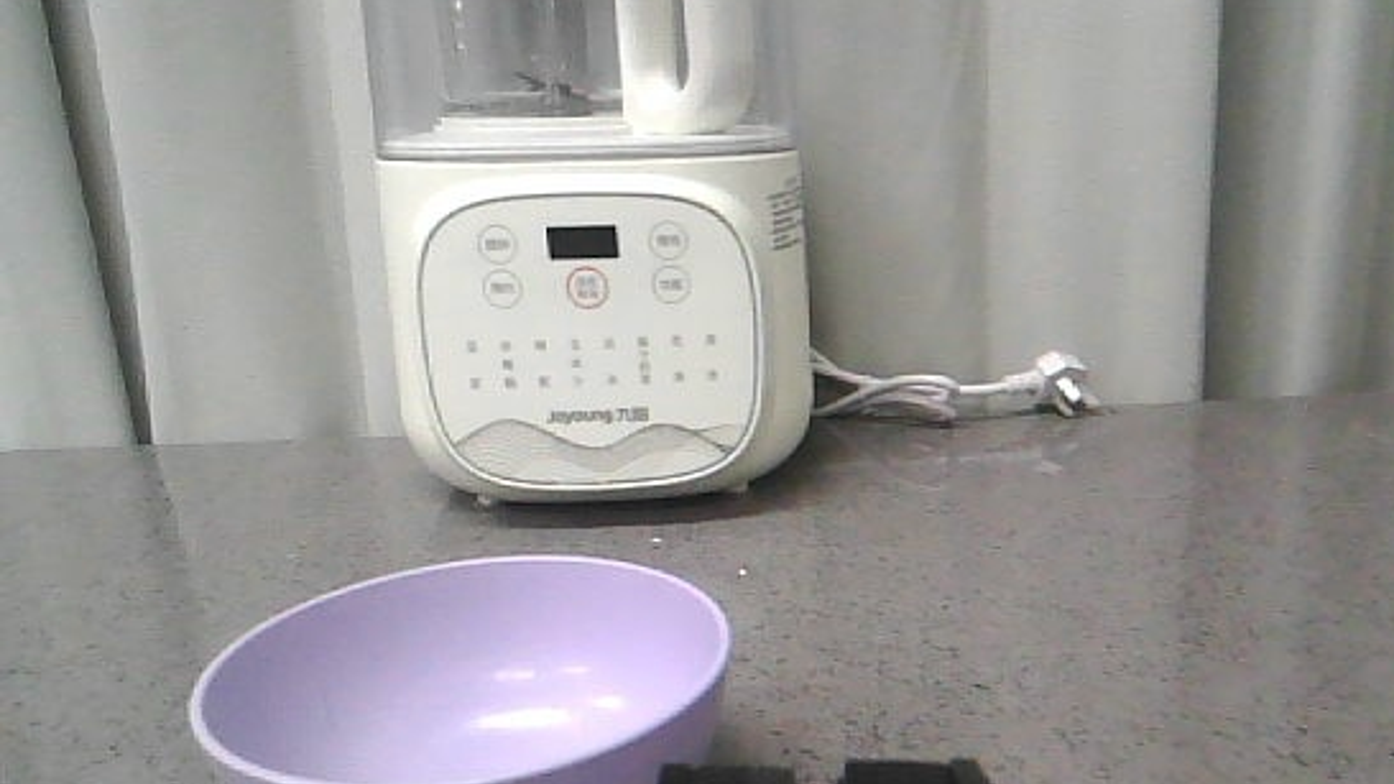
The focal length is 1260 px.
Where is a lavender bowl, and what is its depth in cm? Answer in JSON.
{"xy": [440, 739], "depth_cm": 37.3}
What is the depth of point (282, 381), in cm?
74.5
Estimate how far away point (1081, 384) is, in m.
0.760
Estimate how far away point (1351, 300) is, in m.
0.796
